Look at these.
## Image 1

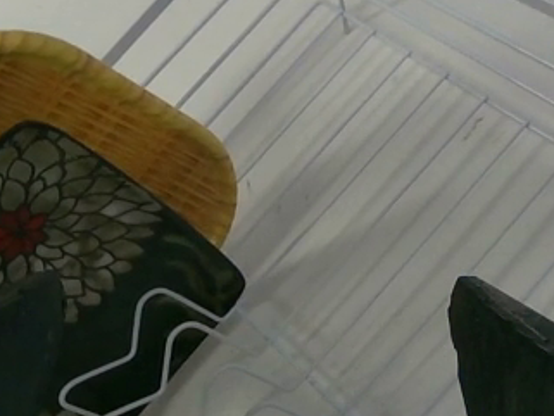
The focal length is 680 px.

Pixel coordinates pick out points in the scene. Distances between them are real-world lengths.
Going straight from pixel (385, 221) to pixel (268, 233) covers 3.0 inches.
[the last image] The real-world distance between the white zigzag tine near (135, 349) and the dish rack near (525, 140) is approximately 10.0 inches.
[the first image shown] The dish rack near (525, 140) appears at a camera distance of 15.8 inches.
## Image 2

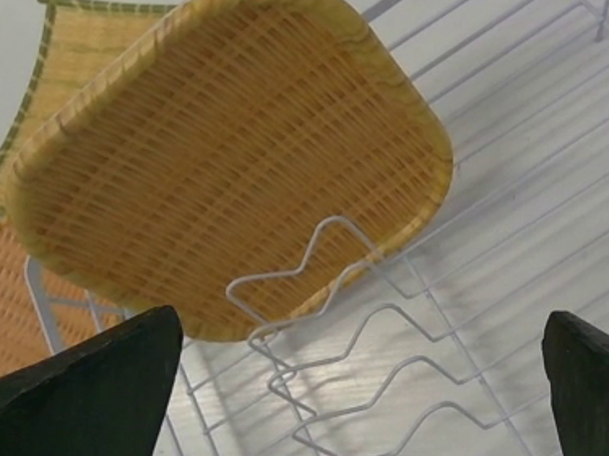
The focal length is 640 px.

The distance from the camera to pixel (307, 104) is 12.2 inches.
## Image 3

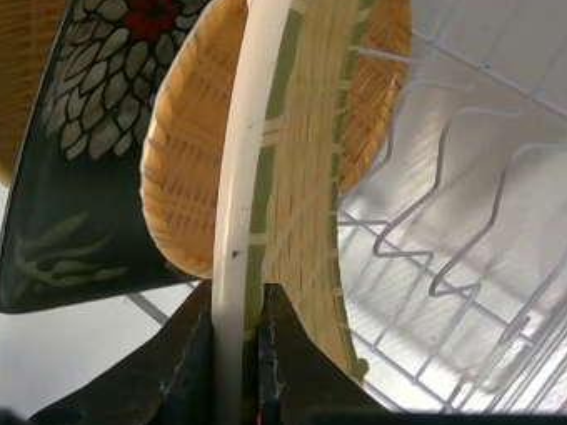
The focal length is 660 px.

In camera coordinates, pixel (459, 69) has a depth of 14.5 inches.
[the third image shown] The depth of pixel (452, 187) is 15.0 inches.
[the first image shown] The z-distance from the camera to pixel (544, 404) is 3.8 inches.
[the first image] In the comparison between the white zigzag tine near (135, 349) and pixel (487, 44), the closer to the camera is the white zigzag tine near (135, 349).
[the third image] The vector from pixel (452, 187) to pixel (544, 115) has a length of 2.5 inches.
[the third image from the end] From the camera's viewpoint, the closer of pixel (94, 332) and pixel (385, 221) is pixel (94, 332).
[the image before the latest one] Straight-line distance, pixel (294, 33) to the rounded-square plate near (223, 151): 2.7 inches.
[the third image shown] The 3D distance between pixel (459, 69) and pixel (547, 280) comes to 5.0 inches.
